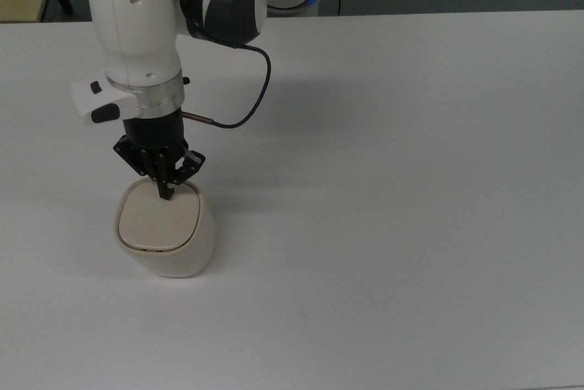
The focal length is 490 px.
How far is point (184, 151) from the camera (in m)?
0.677
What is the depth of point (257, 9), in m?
0.579
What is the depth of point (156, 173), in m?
0.708
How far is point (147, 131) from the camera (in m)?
0.616
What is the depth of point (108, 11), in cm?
49.2
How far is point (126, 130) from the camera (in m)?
0.631
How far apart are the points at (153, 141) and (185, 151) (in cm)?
5.7
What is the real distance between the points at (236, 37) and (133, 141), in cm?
19.1
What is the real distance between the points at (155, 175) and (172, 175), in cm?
2.5
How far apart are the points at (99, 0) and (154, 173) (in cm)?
27.5
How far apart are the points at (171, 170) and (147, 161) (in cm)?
4.4
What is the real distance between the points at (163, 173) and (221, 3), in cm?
25.9
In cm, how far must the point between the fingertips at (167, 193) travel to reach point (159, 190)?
2.1
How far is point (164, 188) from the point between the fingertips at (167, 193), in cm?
2.7
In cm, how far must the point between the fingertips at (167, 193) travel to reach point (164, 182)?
4.3
